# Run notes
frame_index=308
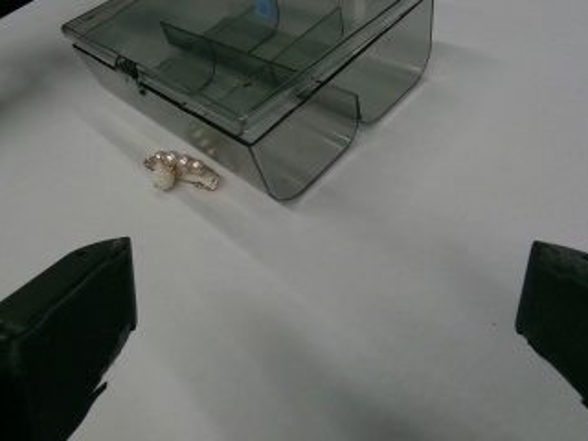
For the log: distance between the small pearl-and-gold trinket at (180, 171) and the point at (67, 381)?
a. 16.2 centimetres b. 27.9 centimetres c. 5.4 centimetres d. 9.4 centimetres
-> a
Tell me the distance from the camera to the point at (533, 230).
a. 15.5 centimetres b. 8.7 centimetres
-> a
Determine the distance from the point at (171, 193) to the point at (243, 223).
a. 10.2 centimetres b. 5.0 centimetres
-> b
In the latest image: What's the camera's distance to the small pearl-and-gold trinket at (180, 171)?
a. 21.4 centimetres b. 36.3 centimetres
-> a
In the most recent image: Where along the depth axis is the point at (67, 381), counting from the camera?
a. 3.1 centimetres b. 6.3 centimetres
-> b
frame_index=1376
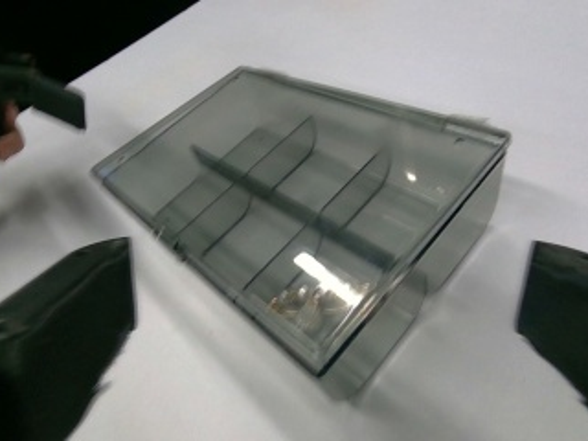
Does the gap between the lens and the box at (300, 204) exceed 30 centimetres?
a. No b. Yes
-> a
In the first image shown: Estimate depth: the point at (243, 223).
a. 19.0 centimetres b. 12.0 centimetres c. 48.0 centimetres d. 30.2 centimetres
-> a
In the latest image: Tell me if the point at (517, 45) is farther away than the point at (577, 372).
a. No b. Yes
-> b
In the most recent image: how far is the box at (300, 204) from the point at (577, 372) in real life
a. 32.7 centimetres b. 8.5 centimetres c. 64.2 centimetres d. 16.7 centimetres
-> d
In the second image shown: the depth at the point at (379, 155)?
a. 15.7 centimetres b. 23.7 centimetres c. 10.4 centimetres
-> b
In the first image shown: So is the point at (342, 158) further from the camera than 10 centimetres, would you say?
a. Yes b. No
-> a
